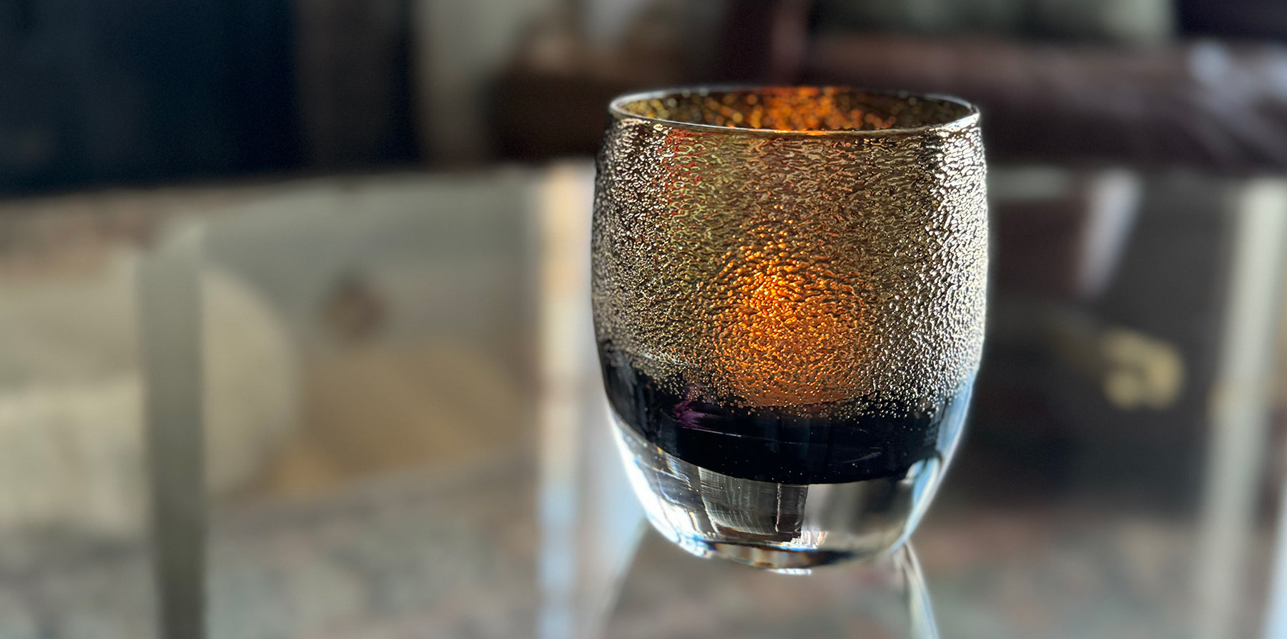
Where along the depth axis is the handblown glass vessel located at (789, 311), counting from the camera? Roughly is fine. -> 0.33 metres
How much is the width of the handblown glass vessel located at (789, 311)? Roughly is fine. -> 0.08 metres
